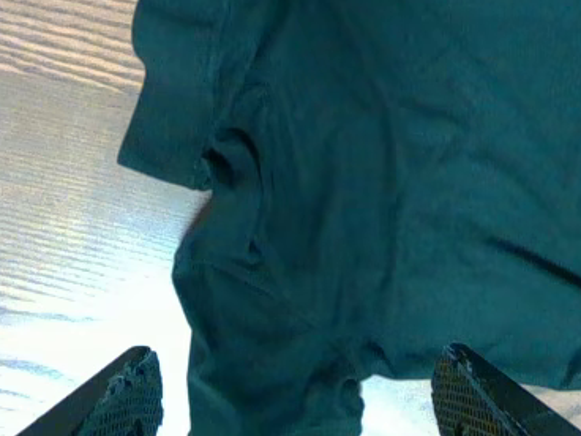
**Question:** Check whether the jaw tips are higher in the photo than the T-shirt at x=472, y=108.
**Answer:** no

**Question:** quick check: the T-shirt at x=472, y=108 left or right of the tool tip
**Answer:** right

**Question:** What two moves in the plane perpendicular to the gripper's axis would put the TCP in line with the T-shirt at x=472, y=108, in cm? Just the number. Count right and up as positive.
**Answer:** (15.2, -6.1)

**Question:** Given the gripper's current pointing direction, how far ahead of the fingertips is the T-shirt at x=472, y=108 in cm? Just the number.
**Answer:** 36.2

